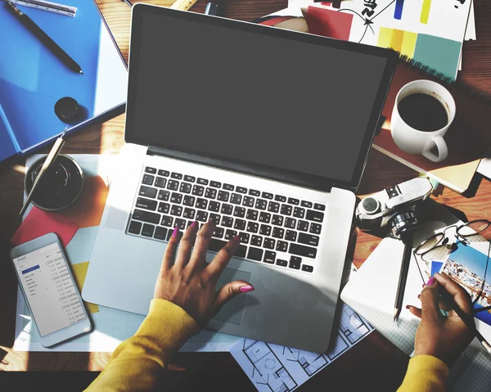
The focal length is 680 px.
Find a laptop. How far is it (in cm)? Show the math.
Position in the image: (241, 166)
Endpoints: (224, 331), (254, 24)
Apparent span = sqrt((254 - 224)**2 + (331 - 24)**2) = 308 px
Real span ~ 42.5 cm
Depth = focal length * real span / apparent span = 680 * 42.5 / 308 = 93.8 cm
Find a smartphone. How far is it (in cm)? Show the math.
Position in the image: (50, 290)
Endpoints: (31, 241), (68, 339)
Apparent span = sqrt((68 - 31)**2 + (339 - 241)**2) = 105 px
Real span ~ 15.0 cm
Depth = focal length * real span / apparent span = 680 * 15.0 / 105 = 97.1 cm
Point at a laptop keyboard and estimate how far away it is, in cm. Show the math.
Position in the image: (231, 217)
Endpoints: (137, 197), (318, 238)
Apparent span = sqrt((318 - 137)**2 + (238 - 197)**2) = 186 px
Real span ~ 26.0 cm
Depth = focal length * real span / apparent span = 680 * 26.0 / 186 = 95.1 cm
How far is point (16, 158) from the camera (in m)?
1.012
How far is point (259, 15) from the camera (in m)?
1.028
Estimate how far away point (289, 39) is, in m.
0.858
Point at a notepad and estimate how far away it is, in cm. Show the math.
Position in the image: (385, 280)
Endpoints: (374, 326), (431, 201)
Apparent span = sqrt((431 - 374)**2 + (326 - 201)**2) = 137 px
Real span ~ 19.2 cm
Depth = focal length * real span / apparent span = 680 * 19.2 / 137 = 95.3 cm
